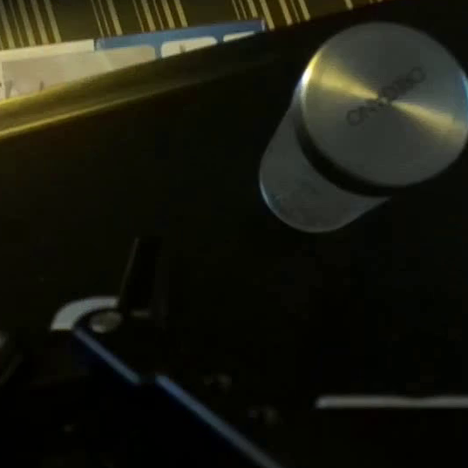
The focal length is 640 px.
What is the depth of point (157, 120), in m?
0.249
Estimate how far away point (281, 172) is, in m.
0.204
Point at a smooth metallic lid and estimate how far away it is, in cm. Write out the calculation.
Position in the image: (383, 91)
Endpoints: (310, 61), (462, 148)
Apparent span = √((462 − 310)² + (148 − 61)²) = 175 px
Physical span ≈ 4.3 cm
Distance = focal length × physical span ÷ apparent span = 640 × 4.3 ÷ 175 = 15.7 cm
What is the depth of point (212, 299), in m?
0.239
